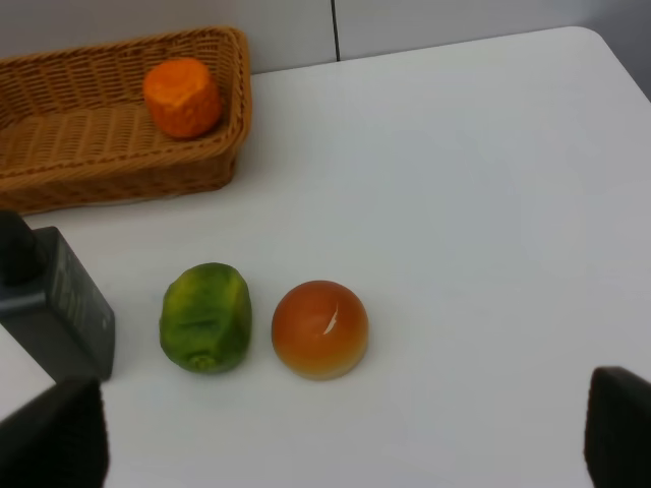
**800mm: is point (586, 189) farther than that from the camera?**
no

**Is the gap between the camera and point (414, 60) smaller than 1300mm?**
yes

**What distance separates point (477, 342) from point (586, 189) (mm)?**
180mm

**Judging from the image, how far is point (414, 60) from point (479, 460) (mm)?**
438mm

